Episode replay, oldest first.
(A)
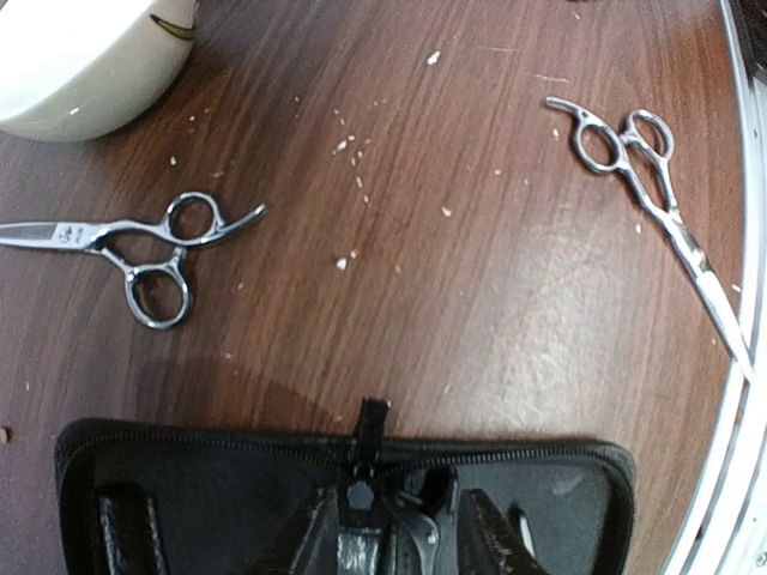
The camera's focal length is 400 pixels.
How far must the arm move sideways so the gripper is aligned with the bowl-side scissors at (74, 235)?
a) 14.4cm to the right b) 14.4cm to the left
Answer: b
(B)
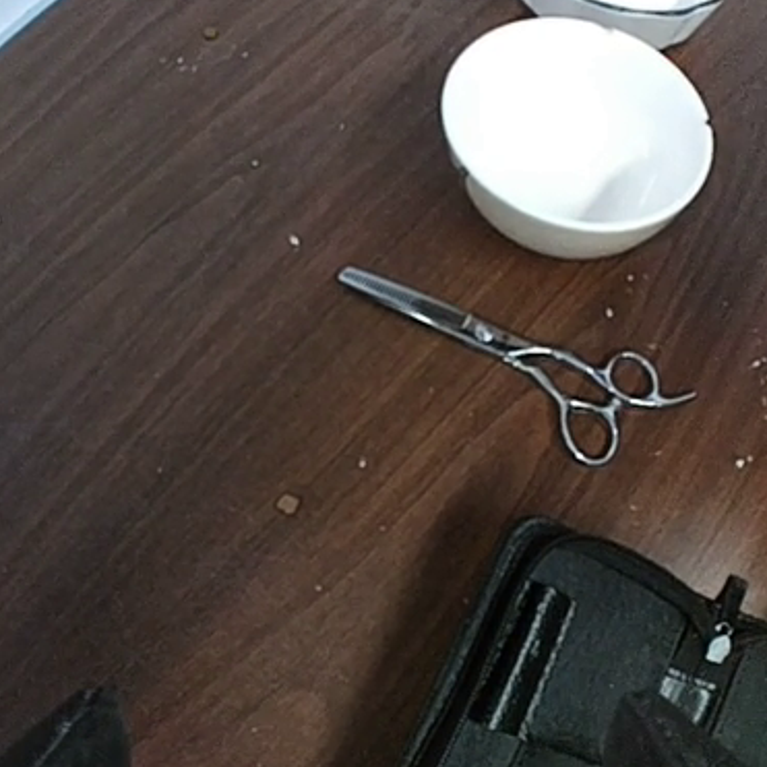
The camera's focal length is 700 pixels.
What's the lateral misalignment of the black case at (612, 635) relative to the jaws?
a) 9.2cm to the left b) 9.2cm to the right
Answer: b
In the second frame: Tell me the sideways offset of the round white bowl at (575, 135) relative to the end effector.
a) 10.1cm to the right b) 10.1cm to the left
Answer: a
